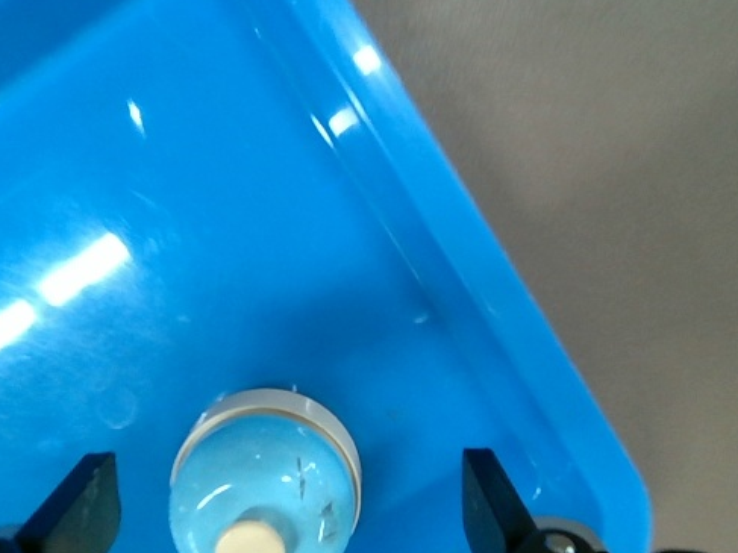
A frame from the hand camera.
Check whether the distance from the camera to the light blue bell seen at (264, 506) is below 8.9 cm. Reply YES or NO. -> NO
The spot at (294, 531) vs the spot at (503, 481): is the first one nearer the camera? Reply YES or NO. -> NO
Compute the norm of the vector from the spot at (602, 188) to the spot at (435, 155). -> Around 6.8 cm, point to point.
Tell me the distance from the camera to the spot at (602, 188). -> I'd say 19.8 cm.
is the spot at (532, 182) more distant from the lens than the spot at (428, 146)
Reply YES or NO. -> YES
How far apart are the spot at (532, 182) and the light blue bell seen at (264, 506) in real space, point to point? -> ~13.2 cm
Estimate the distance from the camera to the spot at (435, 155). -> It's about 16.3 cm away.
